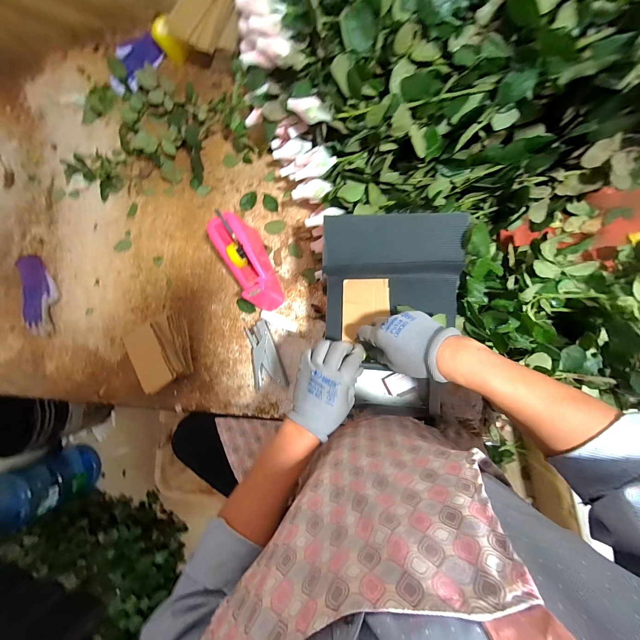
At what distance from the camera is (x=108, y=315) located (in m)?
0.683

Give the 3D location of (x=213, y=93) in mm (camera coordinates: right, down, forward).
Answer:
(-272, -580, 696)

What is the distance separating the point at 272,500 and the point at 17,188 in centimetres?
106.0

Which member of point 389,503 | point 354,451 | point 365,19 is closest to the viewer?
point 389,503

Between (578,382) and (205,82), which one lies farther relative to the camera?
(205,82)

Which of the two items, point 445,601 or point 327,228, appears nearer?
point 445,601

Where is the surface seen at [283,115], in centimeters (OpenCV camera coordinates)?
(-6.8, -38.1, 50.6)

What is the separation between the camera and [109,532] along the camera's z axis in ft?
3.880

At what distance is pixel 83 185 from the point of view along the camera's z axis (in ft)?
2.313

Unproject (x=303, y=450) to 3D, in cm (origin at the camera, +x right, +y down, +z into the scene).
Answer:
(-2.2, 17.5, 36.6)

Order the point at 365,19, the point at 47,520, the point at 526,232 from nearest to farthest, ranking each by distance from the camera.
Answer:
the point at 365,19
the point at 526,232
the point at 47,520

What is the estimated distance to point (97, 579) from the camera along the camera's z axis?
1.074m

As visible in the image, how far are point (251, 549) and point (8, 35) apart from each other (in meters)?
1.444

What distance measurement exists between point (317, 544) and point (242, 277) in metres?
0.459

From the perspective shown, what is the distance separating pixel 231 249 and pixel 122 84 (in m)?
0.592

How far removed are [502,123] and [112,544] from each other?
1.875 metres

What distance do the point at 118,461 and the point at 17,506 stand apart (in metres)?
0.393

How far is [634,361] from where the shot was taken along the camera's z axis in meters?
0.355

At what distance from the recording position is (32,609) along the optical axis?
97.6 centimetres

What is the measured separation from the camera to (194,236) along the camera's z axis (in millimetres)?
665

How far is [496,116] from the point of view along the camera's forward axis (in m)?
0.411

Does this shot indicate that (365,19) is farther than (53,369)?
No

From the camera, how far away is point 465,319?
44.4 cm
